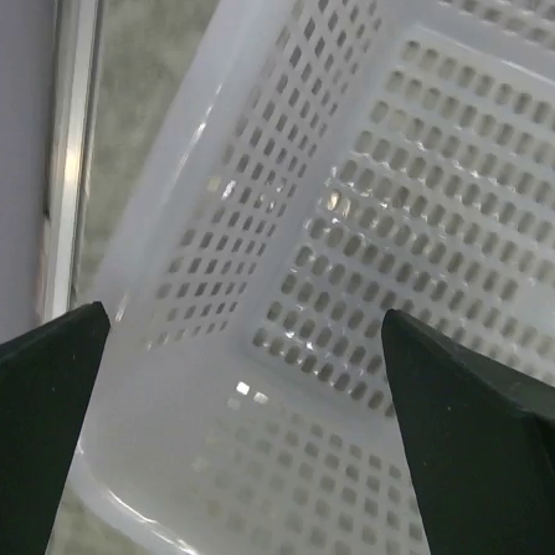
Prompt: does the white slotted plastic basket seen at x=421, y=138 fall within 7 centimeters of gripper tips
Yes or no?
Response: no

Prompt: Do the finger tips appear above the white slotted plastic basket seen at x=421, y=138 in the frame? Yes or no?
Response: no

